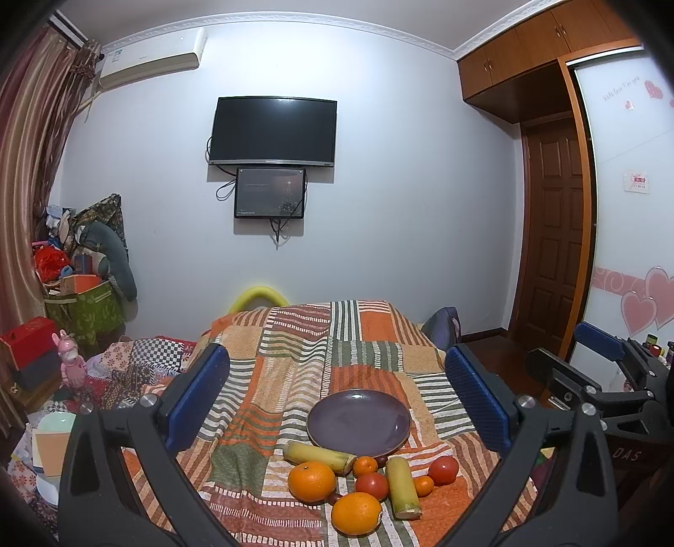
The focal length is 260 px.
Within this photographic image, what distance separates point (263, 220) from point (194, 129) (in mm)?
749

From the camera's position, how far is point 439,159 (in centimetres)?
161.6

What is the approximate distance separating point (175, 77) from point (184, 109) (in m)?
0.308

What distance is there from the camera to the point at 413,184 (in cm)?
160.7

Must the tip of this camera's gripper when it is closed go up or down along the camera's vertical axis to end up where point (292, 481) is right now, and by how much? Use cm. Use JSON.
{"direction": "down", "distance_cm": 24.4}

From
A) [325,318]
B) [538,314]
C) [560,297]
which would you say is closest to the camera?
[325,318]

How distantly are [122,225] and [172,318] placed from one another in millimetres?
695

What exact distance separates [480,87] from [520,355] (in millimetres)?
2166

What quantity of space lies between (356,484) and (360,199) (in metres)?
1.480

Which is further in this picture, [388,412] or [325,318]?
[325,318]

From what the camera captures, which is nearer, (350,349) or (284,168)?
(350,349)

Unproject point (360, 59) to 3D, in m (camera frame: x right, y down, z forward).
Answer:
(0.151, -1.470, 1.343)

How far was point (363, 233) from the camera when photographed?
5.216ft

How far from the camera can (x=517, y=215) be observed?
187.3 cm

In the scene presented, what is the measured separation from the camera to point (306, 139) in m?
1.335

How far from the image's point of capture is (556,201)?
4.751ft

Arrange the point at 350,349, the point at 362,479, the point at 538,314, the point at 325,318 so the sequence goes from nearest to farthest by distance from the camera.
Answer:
the point at 362,479, the point at 350,349, the point at 325,318, the point at 538,314

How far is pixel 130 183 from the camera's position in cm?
116.7

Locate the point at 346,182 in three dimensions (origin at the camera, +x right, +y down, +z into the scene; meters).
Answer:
(0.050, -0.536, 1.505)

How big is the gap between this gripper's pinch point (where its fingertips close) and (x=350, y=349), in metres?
0.601

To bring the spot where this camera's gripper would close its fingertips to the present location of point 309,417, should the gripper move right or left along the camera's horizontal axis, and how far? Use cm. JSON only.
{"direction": "left", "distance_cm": 5.4}

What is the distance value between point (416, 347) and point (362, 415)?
0.352 m

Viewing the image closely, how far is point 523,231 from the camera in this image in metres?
1.819

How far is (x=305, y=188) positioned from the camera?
1.396m

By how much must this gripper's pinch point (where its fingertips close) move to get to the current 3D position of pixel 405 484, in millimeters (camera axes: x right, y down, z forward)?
(90, 251, 121)

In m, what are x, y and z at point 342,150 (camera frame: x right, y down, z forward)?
(0.022, -0.737, 1.459)

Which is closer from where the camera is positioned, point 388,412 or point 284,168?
point 388,412
